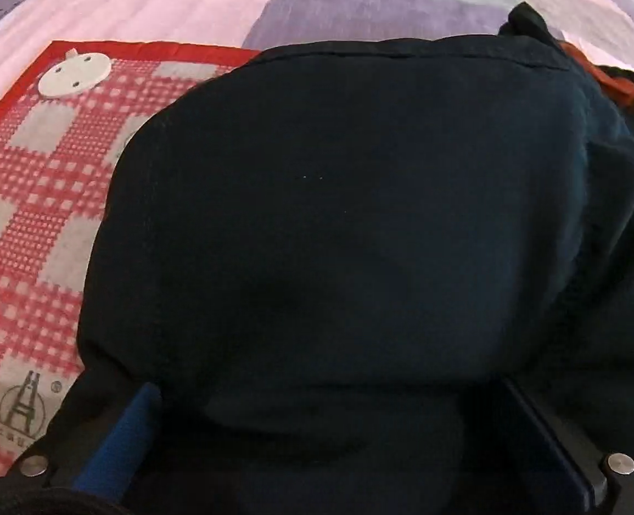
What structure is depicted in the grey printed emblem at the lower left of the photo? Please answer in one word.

Tower

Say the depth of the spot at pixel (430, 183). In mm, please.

100 mm

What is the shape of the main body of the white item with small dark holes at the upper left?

The main body of the white item is round.

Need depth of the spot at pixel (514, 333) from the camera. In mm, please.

99 mm

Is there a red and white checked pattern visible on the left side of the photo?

Yes, there is.

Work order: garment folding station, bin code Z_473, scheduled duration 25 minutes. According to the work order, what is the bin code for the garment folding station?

The bin code is Z_473.

